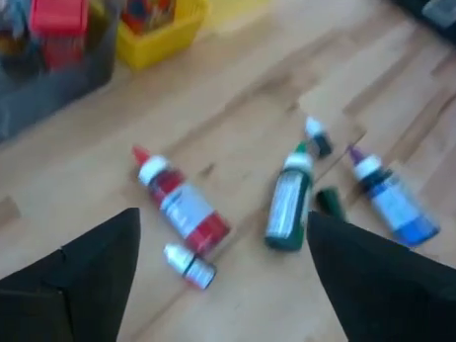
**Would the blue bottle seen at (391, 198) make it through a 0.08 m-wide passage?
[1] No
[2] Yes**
2

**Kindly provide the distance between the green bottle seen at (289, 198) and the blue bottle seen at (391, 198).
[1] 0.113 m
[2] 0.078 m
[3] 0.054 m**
1

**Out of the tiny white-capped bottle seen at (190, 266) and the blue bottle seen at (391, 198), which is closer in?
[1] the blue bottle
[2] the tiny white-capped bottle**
2

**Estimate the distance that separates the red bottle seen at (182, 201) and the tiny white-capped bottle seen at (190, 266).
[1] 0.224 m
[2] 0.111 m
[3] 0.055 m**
3

